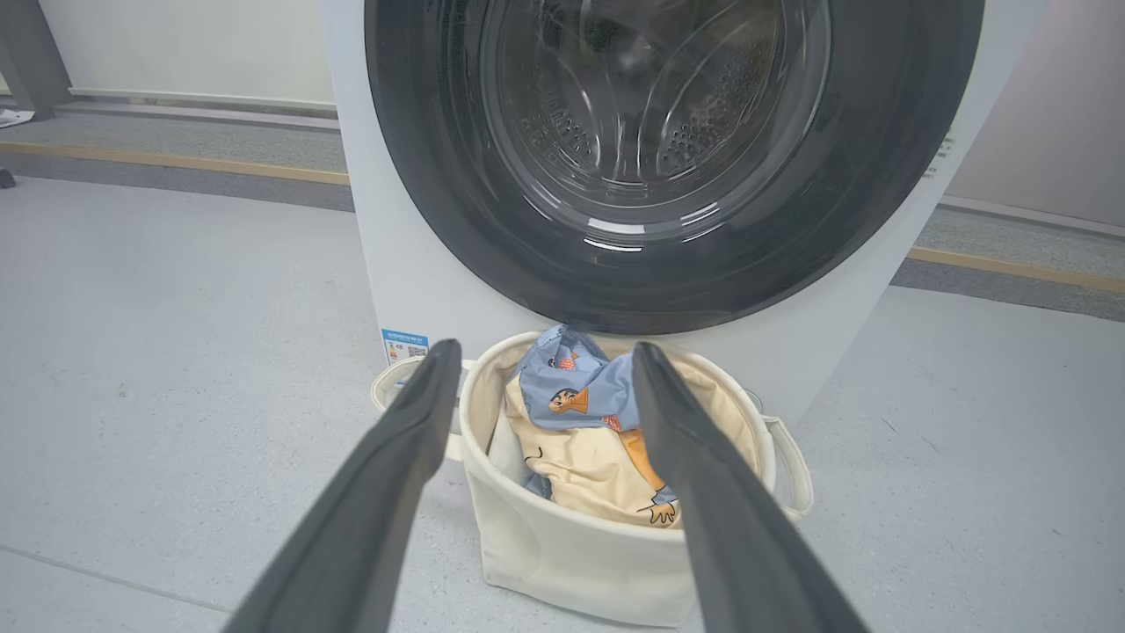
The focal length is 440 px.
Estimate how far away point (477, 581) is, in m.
0.498
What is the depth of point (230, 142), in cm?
129.2
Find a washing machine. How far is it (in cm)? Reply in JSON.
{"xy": [650, 168], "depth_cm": 45.7}
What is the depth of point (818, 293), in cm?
47.9
